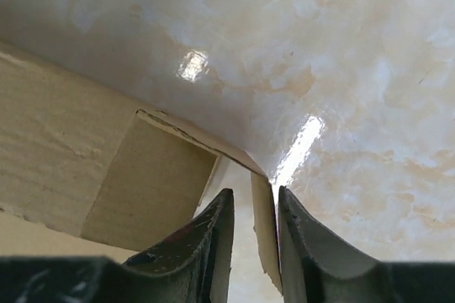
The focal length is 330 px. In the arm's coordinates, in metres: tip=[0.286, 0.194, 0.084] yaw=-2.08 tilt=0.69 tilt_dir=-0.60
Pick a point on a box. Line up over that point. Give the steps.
Box: pixel (97, 167)
Spot straight below the gripper: (250, 162)
Offset right in the image ≈ -0.057 m
Offset up in the image ≈ 0.021 m
Image right, in the arm's axes = (cos(yaw), sin(yaw)) = (cos(-2.08), sin(-2.08)) = (-0.487, -0.873)
Image up, in the arm's axes = (-sin(yaw), cos(yaw)) = (0.873, -0.487)
Move = offset right * image right + offset up * image up = -0.057 * (-0.487, -0.873) + 0.021 * (0.873, -0.487) = (0.046, 0.040) m
New position = tip + move = (0.286, 0.194) + (0.046, 0.040) = (0.332, 0.234) m
Length of the move = sqrt(0.046^2 + 0.040^2) = 0.061 m
Lined up already (within 0.02 m)? 0.061 >= 0.02, so no
